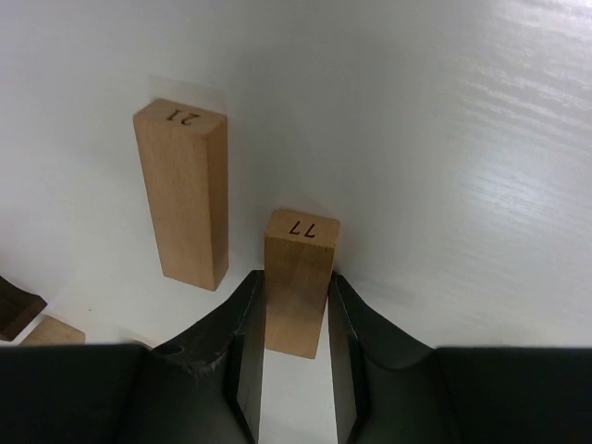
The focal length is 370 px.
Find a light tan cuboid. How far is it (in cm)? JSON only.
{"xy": [301, 240], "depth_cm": 11.8}
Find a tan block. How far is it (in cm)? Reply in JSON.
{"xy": [181, 139], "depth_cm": 10.7}
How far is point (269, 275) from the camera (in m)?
0.13
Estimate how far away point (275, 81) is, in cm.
10.2
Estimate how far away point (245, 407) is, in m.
0.08
